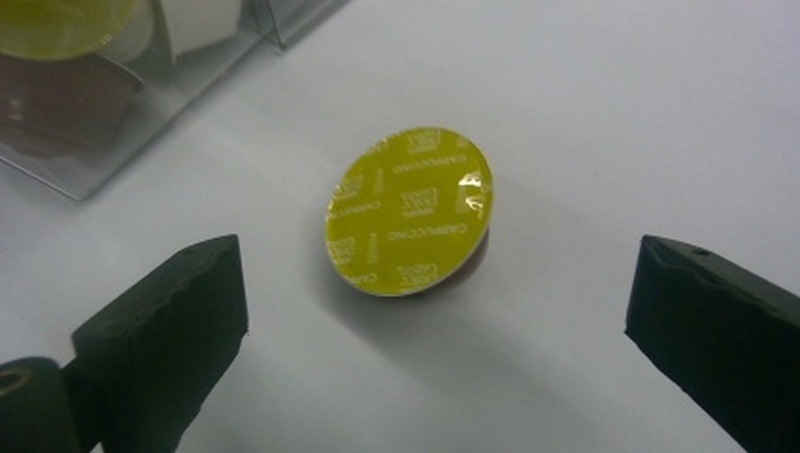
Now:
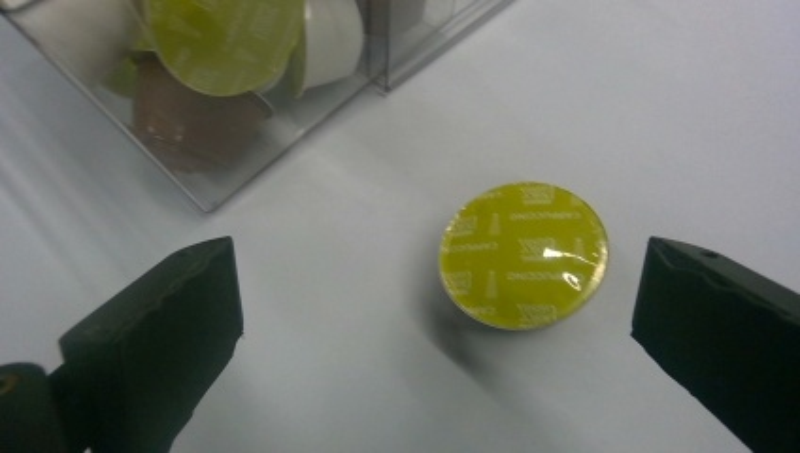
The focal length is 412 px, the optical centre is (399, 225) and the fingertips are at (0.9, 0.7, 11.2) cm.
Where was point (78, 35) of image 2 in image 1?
out of view
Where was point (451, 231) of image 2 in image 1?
[339, 194]
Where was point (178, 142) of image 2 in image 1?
[18, 122]
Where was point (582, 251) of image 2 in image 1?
[464, 198]
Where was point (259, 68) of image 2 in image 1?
[94, 24]
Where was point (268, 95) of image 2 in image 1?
[136, 62]
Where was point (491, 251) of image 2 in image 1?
[374, 212]
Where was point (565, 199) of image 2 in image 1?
[451, 141]
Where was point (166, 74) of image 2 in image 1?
out of view
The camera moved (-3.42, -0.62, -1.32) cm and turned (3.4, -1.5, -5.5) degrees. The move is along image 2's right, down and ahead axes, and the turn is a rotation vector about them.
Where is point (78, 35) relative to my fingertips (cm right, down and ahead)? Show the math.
In image 1: out of view, so can't triangulate
Depth by eye ≈ 9.6 cm
Right of the camera = (x − centre x) × depth ÷ focal length = (78 − 399) × 9.6 ÷ 412 = -7.5 cm
Down from the camera = (y − centre y) × depth ÷ focal length = (35 − 225) × 9.6 ÷ 412 = -4.4 cm
Offset = (right, down, depth) − fingertips = (-7.5, -4.4, 9.6) − (0.9, 0.7, 11.2) = (-8.4, -5.1, -1.6) cm
Between the fingers? no
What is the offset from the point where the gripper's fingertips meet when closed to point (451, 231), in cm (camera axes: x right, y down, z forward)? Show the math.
In image 1: (339, 194)
Lens distortion: small
With the camera's turn undone = (339, 194) rotated by (-3.4, 1.5, 5.5) degrees = (352, 213)
Disparity in x = 352 − 451 = -99 px
Pixels from centre = 352 − 399 = -47 px
Depth = (focal length × move right − pixels from centre × move ahead) ÷ disparity = (412 × (-3.42) − (-47) × (-1.32)) ÷ (-99) = (-1409.04 − 62.04) ÷ (-99) = -1471.08 ÷ (-99) = 14.9 cm
Right of the camera = (x − centre x) × depth ÷ focal length = (451 − 399) × 14.9 ÷ 412 = 1.9 cm
Down from the camera = (y − centre y) × depth ÷ focal length = (231 − 225) × 14.9 ÷ 412 = 0.2 cm
Offset = (right, down, depth) − fingertips = (1.9, 0.2, 14.9) − (0.9, 0.7, 11.2) = (1.0, -0.5, 3.7) cm
Between the fingers? no
